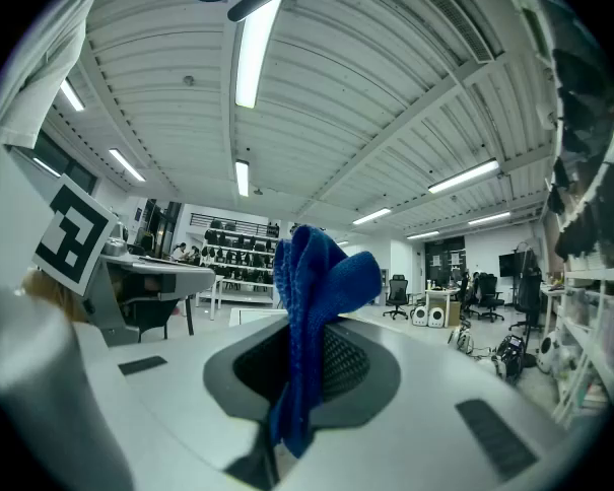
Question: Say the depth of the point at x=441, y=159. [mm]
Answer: Approximately 1766 millimetres.

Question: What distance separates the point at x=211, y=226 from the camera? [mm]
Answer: It's about 3552 millimetres away.

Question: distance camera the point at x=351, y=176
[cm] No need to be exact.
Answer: Approximately 268 centimetres.

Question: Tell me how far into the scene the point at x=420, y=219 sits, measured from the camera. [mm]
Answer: It's about 4137 millimetres away.

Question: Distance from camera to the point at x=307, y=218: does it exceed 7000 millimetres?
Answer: No.

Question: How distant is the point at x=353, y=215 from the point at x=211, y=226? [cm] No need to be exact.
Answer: They're about 404 centimetres apart.

